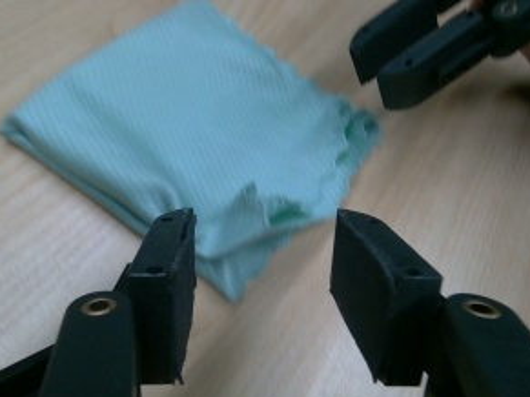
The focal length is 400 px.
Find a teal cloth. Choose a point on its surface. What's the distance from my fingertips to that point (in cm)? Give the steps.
Where the fingertips would meet: pixel (261, 241), depth ~ 11.2 cm
Teal cloth: pixel (181, 122), depth ~ 18.1 cm
Ahead = object depth - fingertip depth = 18.1 - 11.2 = 6.9 cm
Right of the fingertips ~ -3.0 cm
Down from the fingertips ~ -5.0 cm
Straight-line distance = sqrt(ahead**2 + right**2 + down**2) = sqrt(6.9**2 + (-3.0)**2 + (-5.0)**2) = 9.0 cm
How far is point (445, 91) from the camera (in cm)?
23.0
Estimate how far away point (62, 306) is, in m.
0.133
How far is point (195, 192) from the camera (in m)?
0.164
